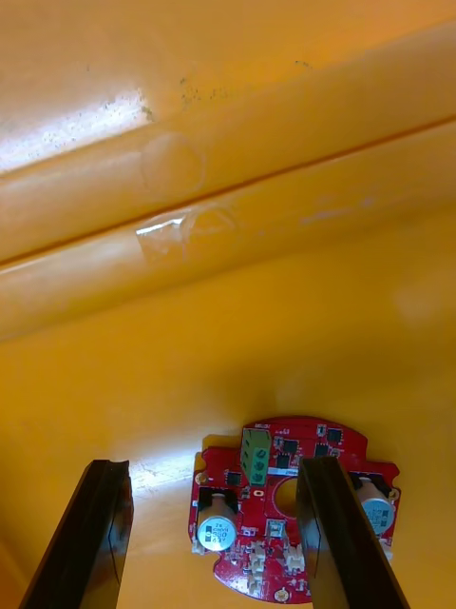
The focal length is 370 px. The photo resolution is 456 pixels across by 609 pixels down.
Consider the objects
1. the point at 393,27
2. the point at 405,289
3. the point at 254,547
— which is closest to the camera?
the point at 393,27

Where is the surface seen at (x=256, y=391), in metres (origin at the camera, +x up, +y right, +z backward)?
(-0.040, 0.016, -0.156)

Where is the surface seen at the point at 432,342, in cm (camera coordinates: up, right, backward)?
(-1.9, 8.6, -14.9)

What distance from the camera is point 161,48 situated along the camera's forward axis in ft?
0.39

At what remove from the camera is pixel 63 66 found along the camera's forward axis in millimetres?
121

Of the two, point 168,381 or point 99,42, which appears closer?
point 99,42

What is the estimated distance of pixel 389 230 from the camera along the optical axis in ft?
0.45

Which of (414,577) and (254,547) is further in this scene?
(414,577)

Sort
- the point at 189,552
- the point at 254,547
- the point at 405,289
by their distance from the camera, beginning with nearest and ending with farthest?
1. the point at 405,289
2. the point at 254,547
3. the point at 189,552

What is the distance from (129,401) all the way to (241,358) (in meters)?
0.05

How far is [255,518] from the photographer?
163 millimetres

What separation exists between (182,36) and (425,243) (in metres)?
0.11

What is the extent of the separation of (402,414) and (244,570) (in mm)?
99

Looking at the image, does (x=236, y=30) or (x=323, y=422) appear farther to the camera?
(x=323, y=422)

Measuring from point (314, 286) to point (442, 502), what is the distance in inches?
4.95

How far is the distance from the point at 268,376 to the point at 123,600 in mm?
153

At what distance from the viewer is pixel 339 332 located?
148mm

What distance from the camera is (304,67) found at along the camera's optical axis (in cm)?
12.1

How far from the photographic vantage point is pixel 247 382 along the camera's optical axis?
0.506 feet

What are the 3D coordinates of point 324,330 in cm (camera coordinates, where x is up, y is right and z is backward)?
(-1.4, 4.2, -14.7)

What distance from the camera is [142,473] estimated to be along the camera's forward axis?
0.17 m

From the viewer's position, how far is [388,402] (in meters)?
0.16
